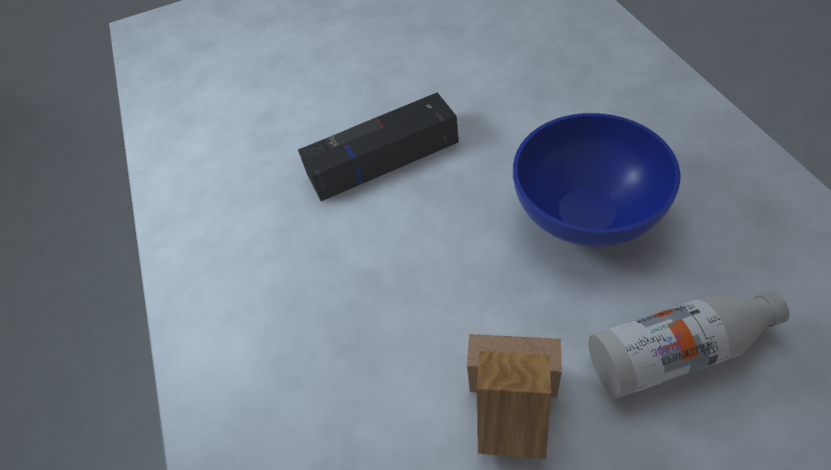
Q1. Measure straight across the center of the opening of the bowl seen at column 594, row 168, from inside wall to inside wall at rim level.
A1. 156mm

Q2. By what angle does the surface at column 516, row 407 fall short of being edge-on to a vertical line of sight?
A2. 20 deg

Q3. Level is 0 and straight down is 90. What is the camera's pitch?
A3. 53 deg

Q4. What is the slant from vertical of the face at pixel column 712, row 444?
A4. 90 deg

